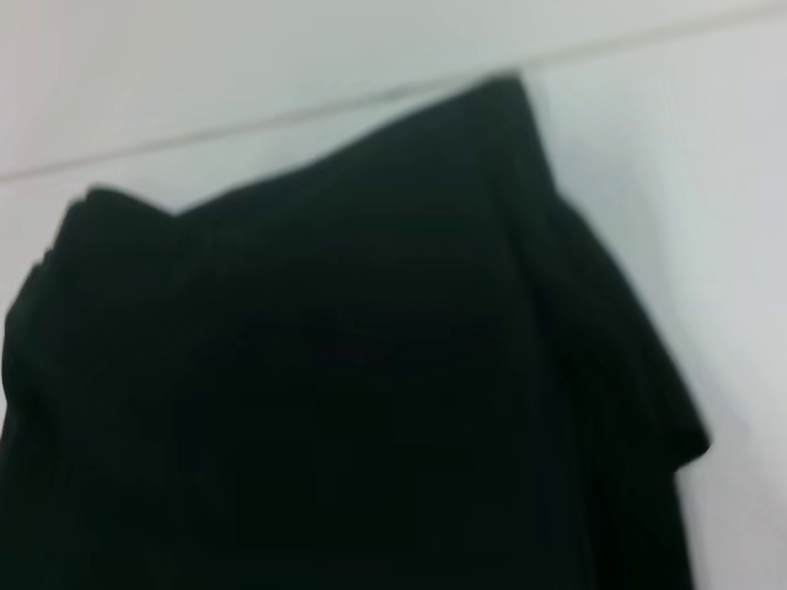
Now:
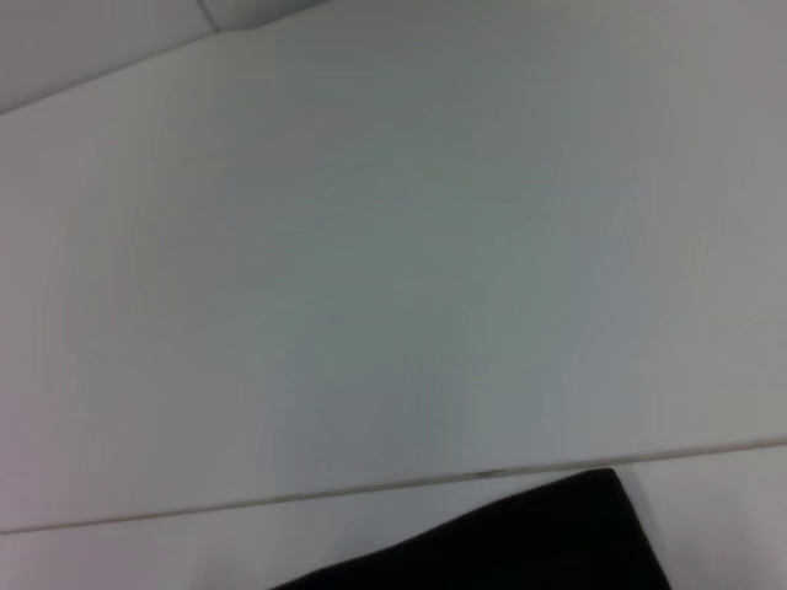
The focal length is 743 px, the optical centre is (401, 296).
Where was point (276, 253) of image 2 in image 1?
out of view
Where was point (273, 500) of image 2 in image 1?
[192, 145]
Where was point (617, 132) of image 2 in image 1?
out of view
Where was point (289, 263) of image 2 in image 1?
out of view
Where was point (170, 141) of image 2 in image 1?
out of view
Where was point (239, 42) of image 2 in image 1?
out of view
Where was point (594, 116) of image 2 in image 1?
out of view
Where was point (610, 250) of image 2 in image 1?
out of view
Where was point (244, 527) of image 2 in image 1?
[165, 170]
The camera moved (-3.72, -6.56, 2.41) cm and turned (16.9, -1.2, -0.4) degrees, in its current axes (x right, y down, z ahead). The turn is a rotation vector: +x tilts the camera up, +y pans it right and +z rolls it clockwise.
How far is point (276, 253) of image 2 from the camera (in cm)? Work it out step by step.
In image 1: out of view, so can't triangulate
Estimated depth: about 51.4 cm
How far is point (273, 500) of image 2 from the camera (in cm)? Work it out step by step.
In image 1: (192, 145)
Lens distortion: small
With the camera's turn undone = (192, 145) rotated by (-16.9, 1.2, 0.4) degrees = (212, 365)
Disparity in y = 365 - 500 = -135 px
Pixels from centre = 365 - 296 = 69 px
Depth = (focal length * move down - pixels from centre * move ahead) / disparity = (743 * (-6.56) - 69 * 2.41) / (-135) = (-4874.08 - 166.29) / (-135) = -5040.37 / (-135) = 37.3 cm
